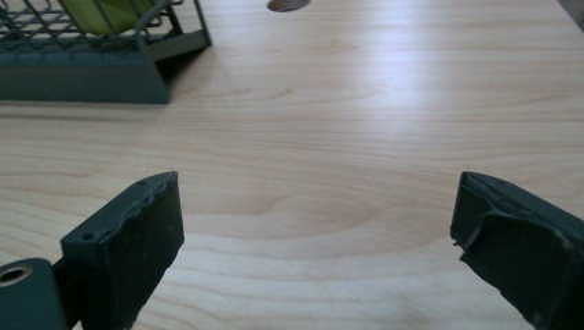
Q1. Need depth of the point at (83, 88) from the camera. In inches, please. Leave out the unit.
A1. 9.7

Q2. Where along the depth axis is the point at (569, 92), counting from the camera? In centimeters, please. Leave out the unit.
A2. 19.1

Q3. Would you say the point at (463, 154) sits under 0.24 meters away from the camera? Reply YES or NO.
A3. YES.

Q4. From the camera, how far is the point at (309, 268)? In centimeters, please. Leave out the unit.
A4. 14.0

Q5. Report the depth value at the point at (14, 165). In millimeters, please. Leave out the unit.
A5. 216

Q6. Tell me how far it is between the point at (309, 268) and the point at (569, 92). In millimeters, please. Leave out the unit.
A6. 201

